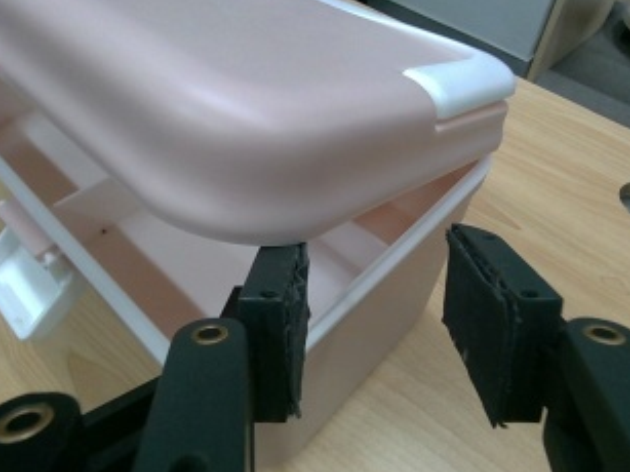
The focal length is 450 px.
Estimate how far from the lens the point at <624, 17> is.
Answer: 1582 mm.
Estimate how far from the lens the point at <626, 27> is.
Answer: 1700 mm.
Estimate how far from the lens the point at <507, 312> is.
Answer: 72 mm.
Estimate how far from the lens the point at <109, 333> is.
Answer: 278 mm.
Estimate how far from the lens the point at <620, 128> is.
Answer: 397 mm.
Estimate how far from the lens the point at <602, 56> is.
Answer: 1571 mm.
